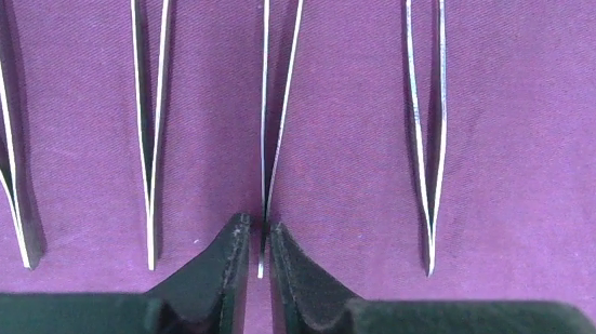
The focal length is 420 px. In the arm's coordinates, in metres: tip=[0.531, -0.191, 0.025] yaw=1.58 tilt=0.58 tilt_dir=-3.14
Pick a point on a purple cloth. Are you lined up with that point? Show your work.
Purple cloth: at (518, 232)
Where the gripper would land: (257, 227)
Gap right in the picture ≈ 0.094 m
Gap up in the picture ≈ -0.001 m
Picture right, in the arm's axes = (cos(yaw), sin(yaw)) = (cos(1.58), sin(1.58)) = (-0.009, 1.000)
Picture up, in the arm's axes = (-sin(yaw), cos(yaw)) = (-1.000, -0.009)
Move = gap right × picture right + gap up × picture up = 0.094 × (-0.009, 1.000) + (-0.001) × (-1.000, -0.009) = (0.000, 0.094) m
Goal = tip + move = (0.531, -0.191) + (0.000, 0.094) = (0.531, -0.097) m
Length of the move = √(0.000² + 0.094²) = 0.094 m
Lined up (within 0.02 m)? 0.094 ≥ 0.02, so no
